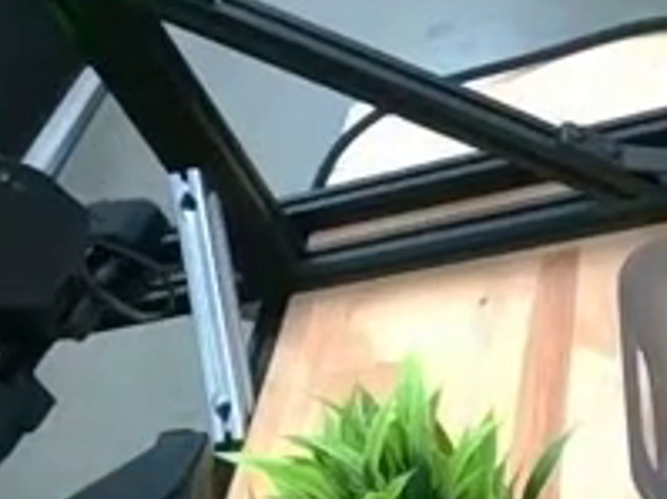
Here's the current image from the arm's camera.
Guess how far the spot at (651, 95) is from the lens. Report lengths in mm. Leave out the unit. 638
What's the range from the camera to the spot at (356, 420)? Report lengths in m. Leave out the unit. 0.358
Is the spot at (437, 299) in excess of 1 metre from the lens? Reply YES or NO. NO
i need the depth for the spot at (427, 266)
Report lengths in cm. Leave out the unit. 62.6
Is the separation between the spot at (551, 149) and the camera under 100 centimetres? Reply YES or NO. YES
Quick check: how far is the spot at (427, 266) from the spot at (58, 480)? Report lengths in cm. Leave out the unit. 162.1
